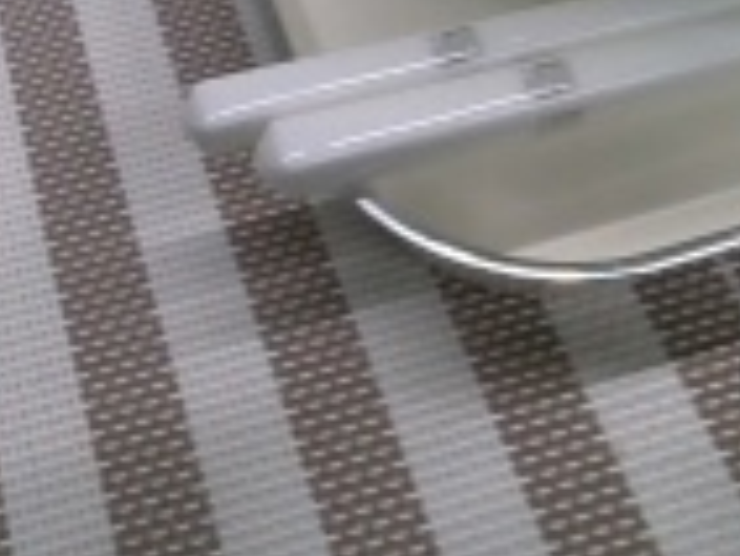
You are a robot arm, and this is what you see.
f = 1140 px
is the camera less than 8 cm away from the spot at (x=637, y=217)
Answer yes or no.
no
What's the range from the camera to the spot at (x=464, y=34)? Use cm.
12.8 cm
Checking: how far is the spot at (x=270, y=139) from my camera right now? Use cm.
12.1 cm
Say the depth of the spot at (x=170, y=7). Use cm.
16.4 cm
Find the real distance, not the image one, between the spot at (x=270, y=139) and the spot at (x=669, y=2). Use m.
0.050 m
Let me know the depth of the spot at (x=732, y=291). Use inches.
5.8 in
